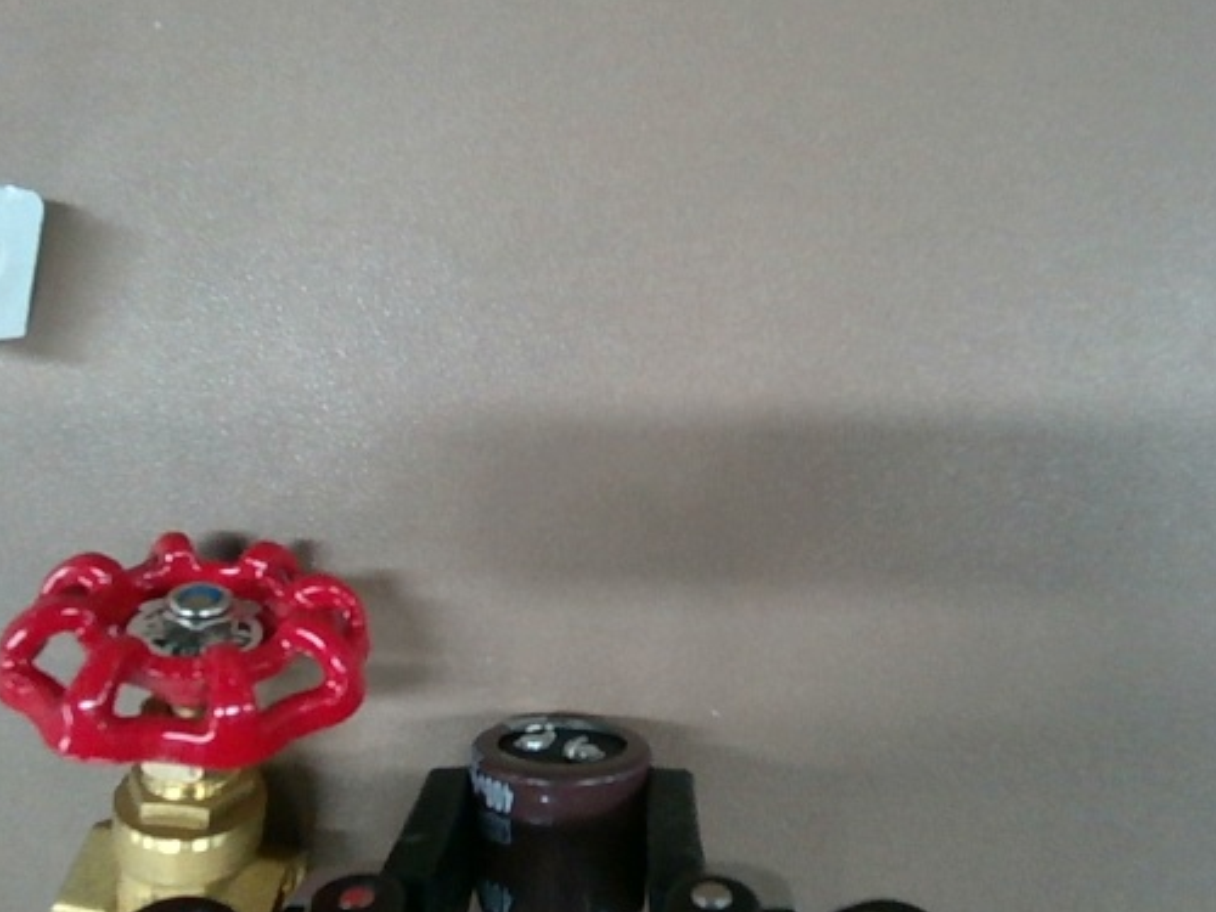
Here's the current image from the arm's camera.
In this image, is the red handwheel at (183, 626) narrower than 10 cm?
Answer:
Yes
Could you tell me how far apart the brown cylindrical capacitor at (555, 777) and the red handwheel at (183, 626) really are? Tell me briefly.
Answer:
About 6.0 cm apart.
